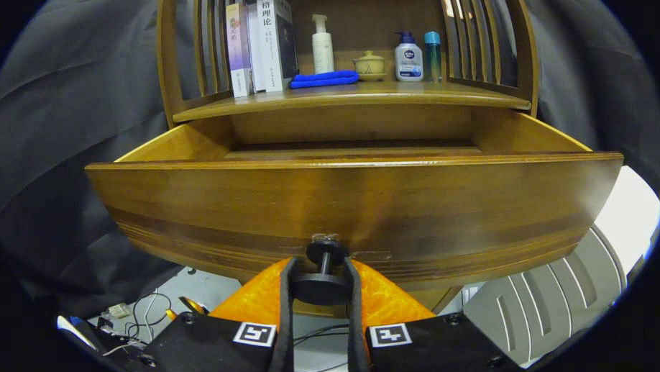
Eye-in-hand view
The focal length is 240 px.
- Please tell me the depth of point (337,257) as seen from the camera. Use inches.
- 5.5 in
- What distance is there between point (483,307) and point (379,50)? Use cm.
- 88.3 cm
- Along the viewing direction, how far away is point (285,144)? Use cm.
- 44.8 cm
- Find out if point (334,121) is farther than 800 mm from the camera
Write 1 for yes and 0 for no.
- 0
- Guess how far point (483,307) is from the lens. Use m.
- 0.496 m
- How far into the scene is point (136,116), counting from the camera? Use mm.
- 612 mm
